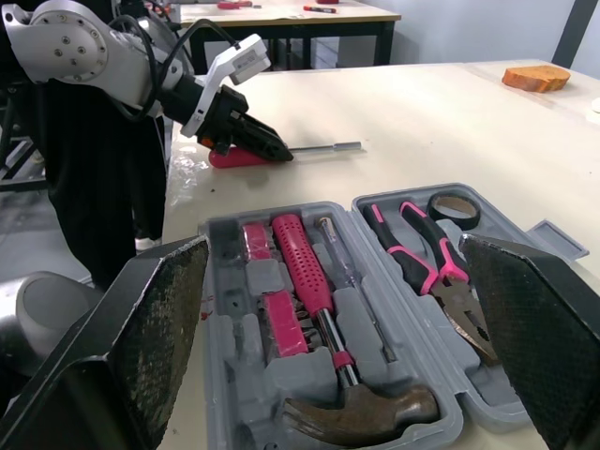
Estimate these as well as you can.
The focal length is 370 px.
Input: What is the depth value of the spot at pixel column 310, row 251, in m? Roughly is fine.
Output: approximately 0.27 meters
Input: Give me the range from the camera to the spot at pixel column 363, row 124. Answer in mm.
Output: approximately 493 millimeters
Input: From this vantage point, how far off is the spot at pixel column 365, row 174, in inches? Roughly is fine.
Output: approximately 15 inches
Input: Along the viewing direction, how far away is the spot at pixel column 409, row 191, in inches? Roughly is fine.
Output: approximately 13 inches
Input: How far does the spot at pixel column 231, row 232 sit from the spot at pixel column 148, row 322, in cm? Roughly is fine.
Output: approximately 24 centimeters
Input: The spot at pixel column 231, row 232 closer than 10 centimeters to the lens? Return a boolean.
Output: false
